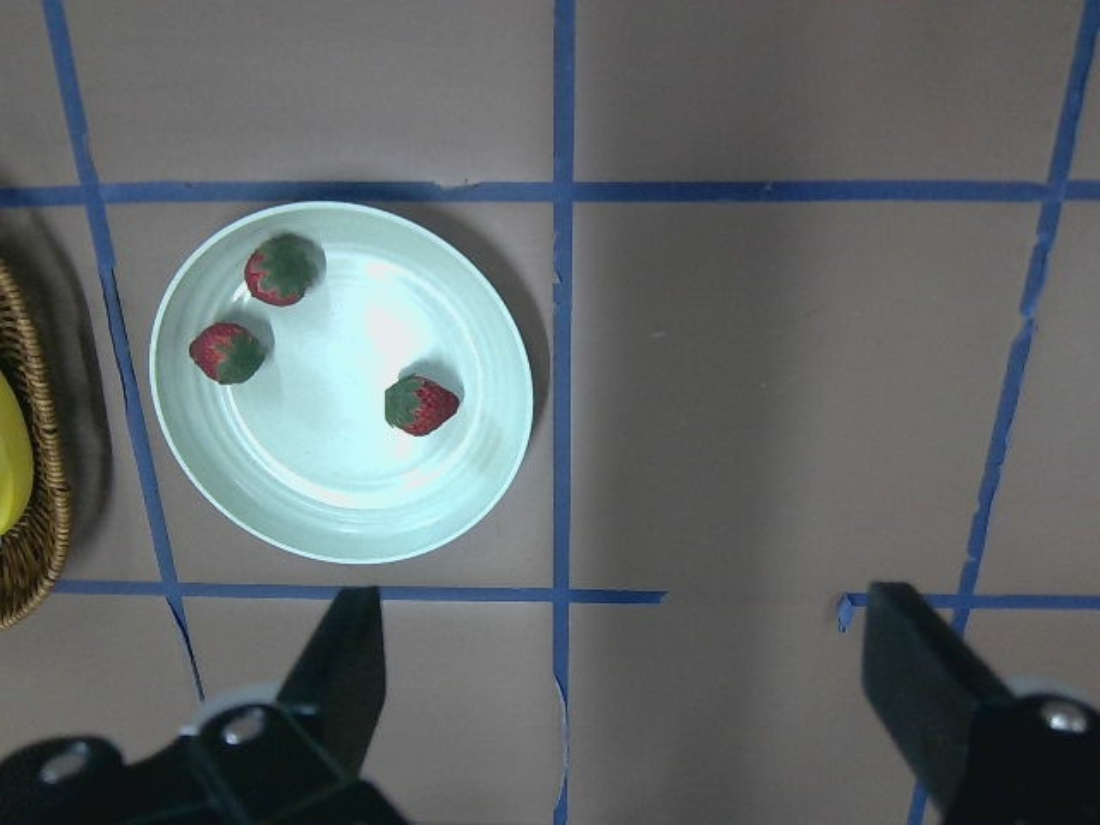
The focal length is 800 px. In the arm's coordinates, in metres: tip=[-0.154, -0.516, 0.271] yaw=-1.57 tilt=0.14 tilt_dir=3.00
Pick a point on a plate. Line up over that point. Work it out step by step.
Plate: at (293, 451)
Going straight down, the gripper lands at: (606, 309)
Gap right in the image ≈ -0.174 m
Gap up in the image ≈ -0.077 m
Image right, in the arm's axes = (cos(yaw), sin(yaw)) = (cos(-1.57), sin(-1.57)) = (0.001, -1.000)
Image up, in the arm's axes = (-sin(yaw), cos(yaw)) = (1.000, 0.001)
Move = gap right × image right + gap up × image up = -0.174 × (0.001, -1.000) + (-0.077) × (1.000, 0.001) = (-0.077, 0.174) m
Target = tip + move = (-0.154, -0.516) + (-0.077, 0.174) = (-0.231, -0.342) m
Distance to move = √((-0.077)² + 0.174²) = 0.190 m
Lined up already (within 0.02 m)? 0.190 ≥ 0.02, so no
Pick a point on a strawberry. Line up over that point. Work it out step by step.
Strawberry: at (418, 404)
Going straight down, the gripper lands at: (606, 309)
Gap right in the image ≈ -0.096 m
Gap up in the image ≈ -0.042 m
Image right, in the arm's axes = (cos(yaw), sin(yaw)) = (cos(-1.57), sin(-1.57)) = (0.001, -1.000)
Image up, in the arm's axes = (-sin(yaw), cos(yaw)) = (1.000, 0.001)
Move = gap right × image right + gap up × image up = -0.096 × (0.001, -1.000) + (-0.042) × (1.000, 0.001) = (-0.042, 0.096) m
Target = tip + move = (-0.154, -0.516) + (-0.042, 0.096) = (-0.196, -0.420) m
Distance to move = √((-0.042)² + 0.096²) = 0.105 m
Lined up already (within 0.02 m)? 0.105 ≥ 0.02, so no
